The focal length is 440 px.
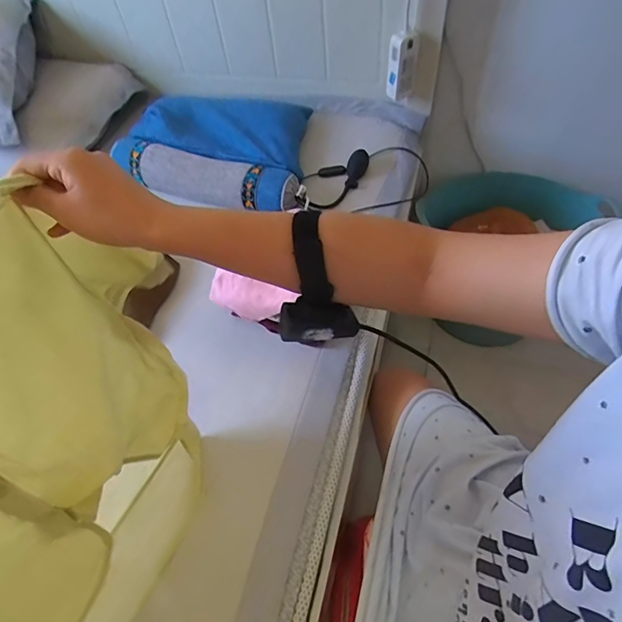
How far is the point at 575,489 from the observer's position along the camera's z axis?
0.272m

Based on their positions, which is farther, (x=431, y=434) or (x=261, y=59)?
(x=261, y=59)

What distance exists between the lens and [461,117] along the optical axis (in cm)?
94.3

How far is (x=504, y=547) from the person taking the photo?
329 mm

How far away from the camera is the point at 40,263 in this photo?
0.397 m

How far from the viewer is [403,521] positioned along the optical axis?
1.753ft

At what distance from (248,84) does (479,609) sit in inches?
41.95

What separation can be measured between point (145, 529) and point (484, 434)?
0.447 m

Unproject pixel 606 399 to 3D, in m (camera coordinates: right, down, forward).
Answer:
(0.171, 0.051, 0.253)

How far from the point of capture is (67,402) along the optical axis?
0.431 m

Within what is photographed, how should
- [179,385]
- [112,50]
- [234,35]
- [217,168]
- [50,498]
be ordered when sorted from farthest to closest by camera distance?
[112,50] → [234,35] → [217,168] → [179,385] → [50,498]

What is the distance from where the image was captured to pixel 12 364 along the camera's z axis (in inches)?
15.11

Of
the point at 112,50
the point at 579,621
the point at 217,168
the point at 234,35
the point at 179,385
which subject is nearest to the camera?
the point at 579,621

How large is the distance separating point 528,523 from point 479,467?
217 mm

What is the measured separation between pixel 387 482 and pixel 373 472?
269 mm

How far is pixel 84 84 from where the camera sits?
1.037 metres

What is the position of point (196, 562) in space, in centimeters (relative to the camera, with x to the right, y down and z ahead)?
(-14.6, 31.9, 55.6)

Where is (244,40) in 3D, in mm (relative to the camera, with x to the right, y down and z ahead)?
(-146, -588, 953)

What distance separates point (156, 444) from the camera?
0.548m

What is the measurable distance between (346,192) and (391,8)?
1.097ft

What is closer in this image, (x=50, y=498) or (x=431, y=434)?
(x=50, y=498)

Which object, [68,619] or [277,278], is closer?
[277,278]

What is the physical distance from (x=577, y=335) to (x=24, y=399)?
44.8cm
